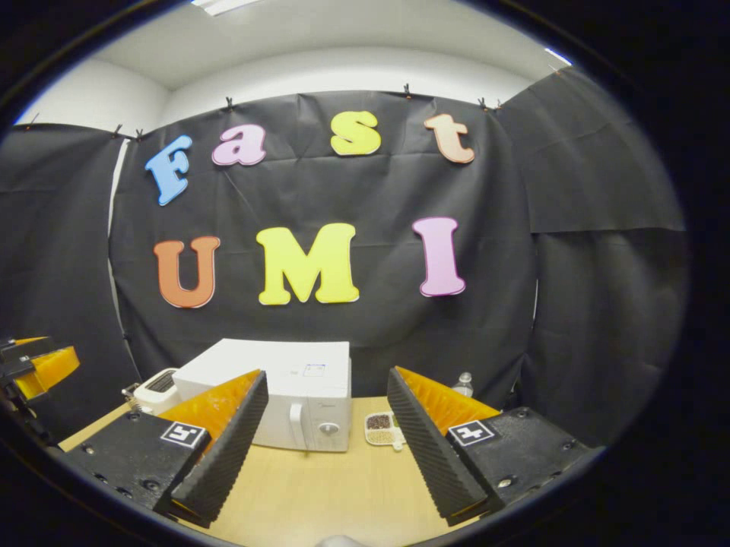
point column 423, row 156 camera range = 0.81 metres
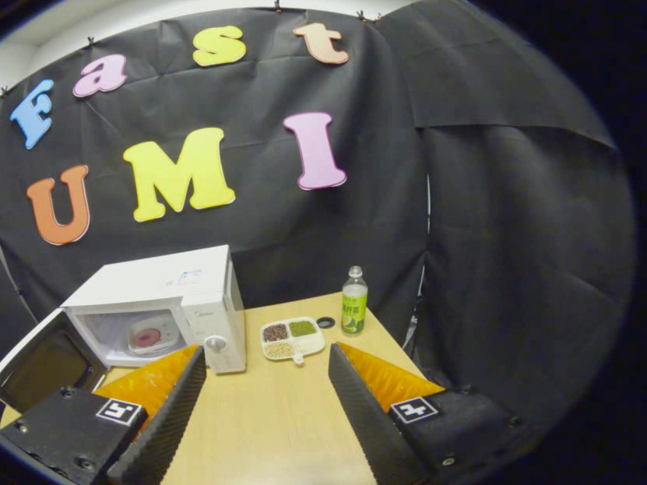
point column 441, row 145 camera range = 0.81 metres
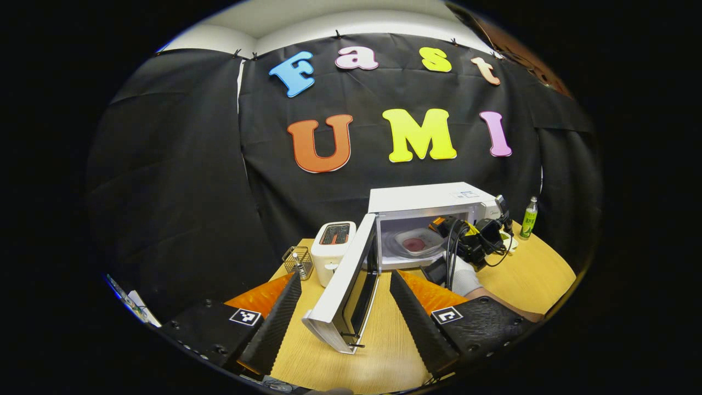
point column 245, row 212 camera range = 0.73 metres
